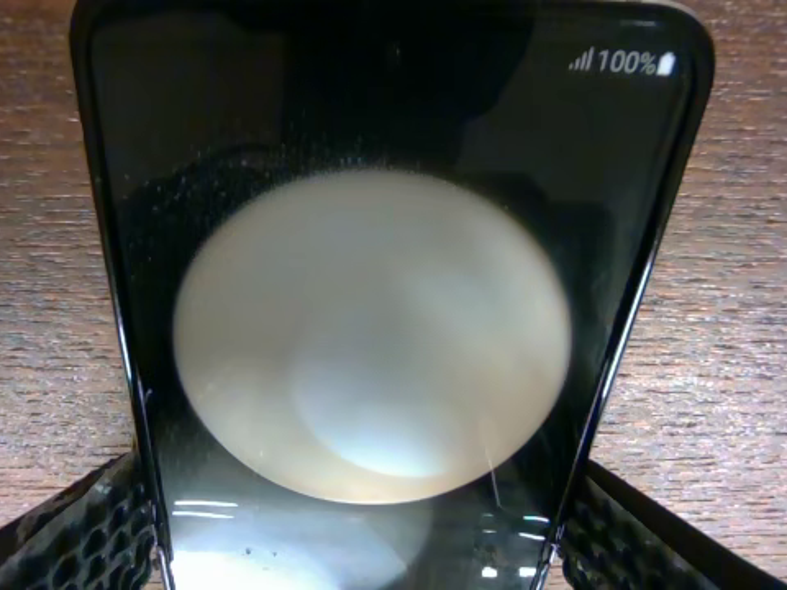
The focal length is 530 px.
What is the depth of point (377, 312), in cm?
7.2
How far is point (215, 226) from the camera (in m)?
0.07
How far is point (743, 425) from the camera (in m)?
0.09
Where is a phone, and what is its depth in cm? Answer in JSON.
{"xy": [528, 100], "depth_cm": 6.3}
